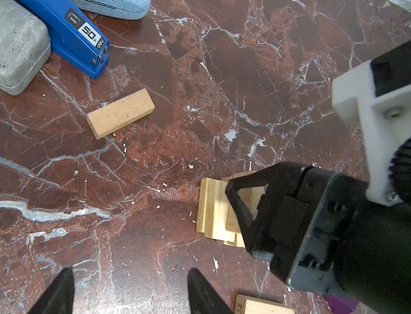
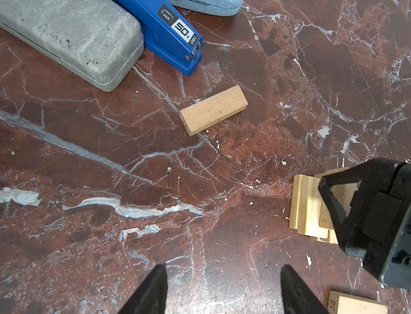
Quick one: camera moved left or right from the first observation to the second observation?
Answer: Left.
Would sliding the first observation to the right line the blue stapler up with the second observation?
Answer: Yes.
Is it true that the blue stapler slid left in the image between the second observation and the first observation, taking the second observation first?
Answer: Yes.
